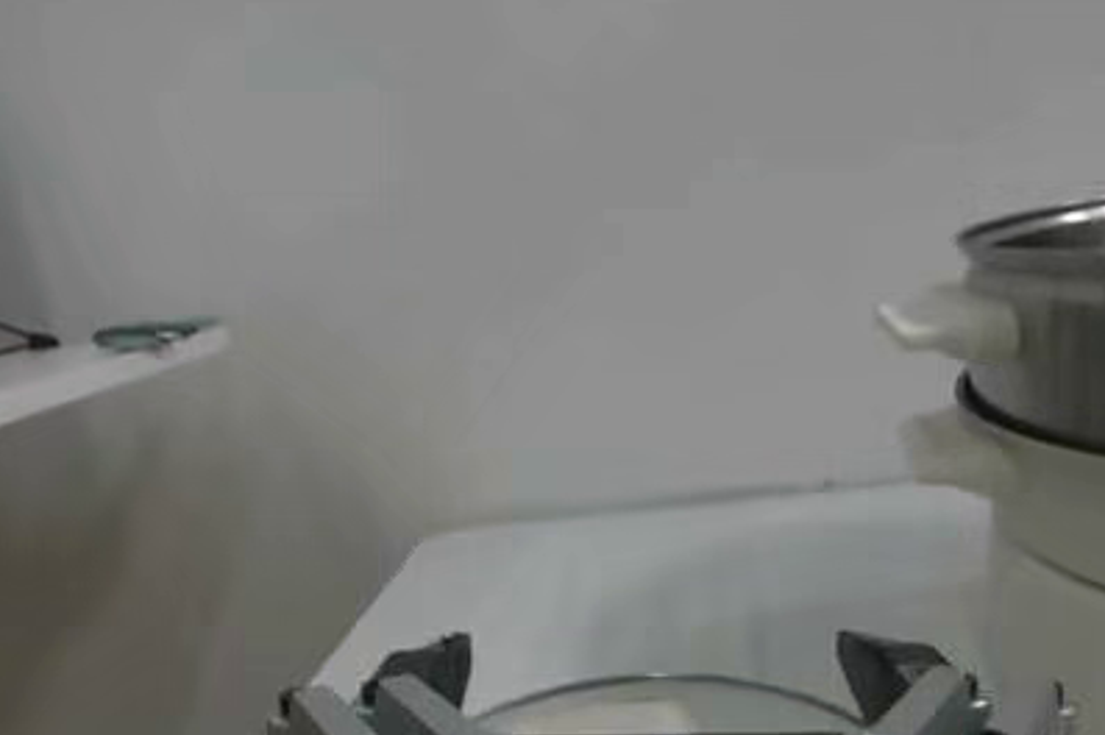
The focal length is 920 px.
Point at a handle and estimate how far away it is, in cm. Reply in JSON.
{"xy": [950, 321], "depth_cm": 37.7}
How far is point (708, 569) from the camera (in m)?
0.639
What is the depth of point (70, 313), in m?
0.797
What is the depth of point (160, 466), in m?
0.827
